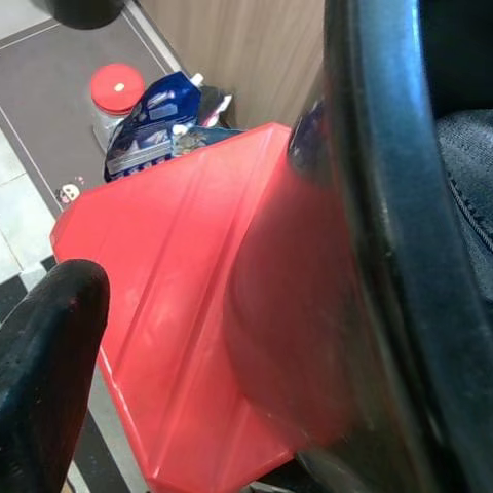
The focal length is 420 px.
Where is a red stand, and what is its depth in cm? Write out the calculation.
Pixel: (186, 309)
Endpoints: (170, 162), (288, 460)
Span in pixels = √((288 − 170)² + (460 − 162)²) = 321 px
True span ≈ 26.2 cm
Depth = focal length × true span / span in pixels = 420 × 26.2 / 321 = 34.3 cm
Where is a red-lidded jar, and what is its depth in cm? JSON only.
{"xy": [117, 91], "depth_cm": 81.9}
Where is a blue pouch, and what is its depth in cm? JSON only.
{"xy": [150, 122], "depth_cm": 79.0}
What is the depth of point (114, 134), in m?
0.729
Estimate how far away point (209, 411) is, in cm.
31.3
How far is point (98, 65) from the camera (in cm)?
92.6
